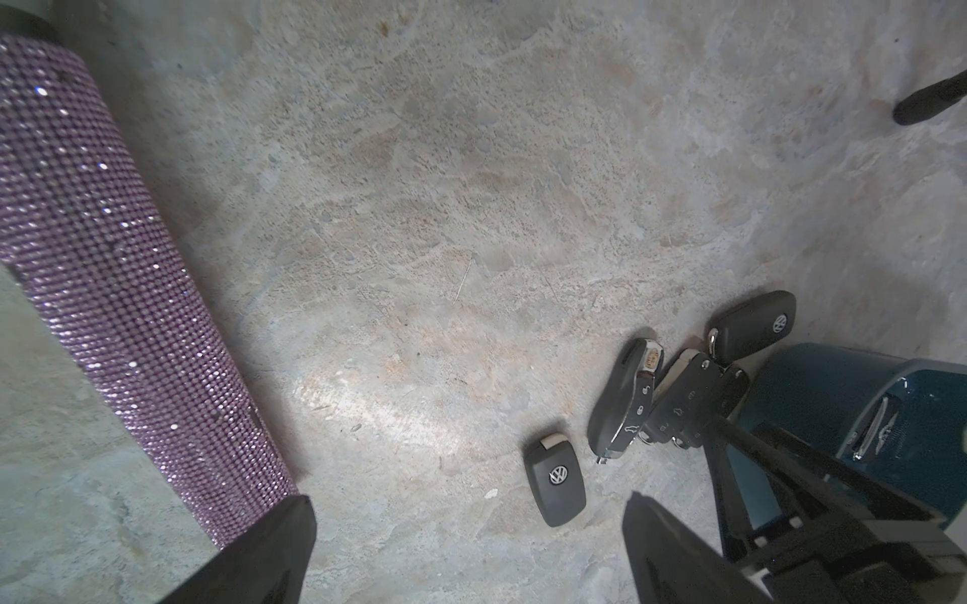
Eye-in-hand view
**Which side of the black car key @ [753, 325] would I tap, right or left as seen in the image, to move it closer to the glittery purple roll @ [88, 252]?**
Right.

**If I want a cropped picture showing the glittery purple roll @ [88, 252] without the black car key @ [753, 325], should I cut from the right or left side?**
Right.

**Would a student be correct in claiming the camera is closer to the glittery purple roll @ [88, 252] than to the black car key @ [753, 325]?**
Yes.

